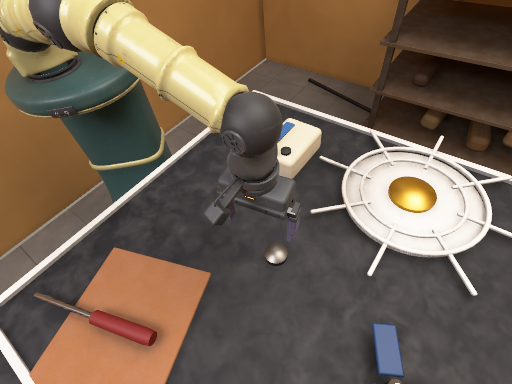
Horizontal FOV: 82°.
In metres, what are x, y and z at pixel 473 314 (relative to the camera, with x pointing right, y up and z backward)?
(0.381, -0.215, -0.515)

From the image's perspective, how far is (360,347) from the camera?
0.497 meters

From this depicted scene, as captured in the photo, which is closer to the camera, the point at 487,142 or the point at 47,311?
the point at 47,311

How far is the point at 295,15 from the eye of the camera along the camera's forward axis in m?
2.265

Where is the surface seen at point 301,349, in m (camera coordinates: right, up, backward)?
(0.078, -0.270, -0.503)

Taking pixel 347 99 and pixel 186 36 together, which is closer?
pixel 186 36

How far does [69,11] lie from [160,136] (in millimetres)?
811

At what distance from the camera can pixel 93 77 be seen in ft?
2.319

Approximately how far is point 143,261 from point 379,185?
563 millimetres

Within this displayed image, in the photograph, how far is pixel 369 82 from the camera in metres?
2.260

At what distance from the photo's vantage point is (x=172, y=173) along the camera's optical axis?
2.634 ft

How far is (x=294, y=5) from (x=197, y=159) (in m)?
1.966

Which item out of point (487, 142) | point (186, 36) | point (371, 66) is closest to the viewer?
point (487, 142)

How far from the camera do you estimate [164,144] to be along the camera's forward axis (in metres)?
1.198

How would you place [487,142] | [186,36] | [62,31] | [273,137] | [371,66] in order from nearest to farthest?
[273,137], [62,31], [487,142], [186,36], [371,66]

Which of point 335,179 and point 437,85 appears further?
point 437,85

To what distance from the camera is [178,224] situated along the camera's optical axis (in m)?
0.692

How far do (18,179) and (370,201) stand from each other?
168.2 cm

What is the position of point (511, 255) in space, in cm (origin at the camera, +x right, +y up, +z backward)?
(50.1, -12.5, -57.6)

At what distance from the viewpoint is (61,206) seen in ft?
5.691

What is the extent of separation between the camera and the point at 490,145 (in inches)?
59.81

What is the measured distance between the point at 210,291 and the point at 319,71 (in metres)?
2.318

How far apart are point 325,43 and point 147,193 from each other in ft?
6.766
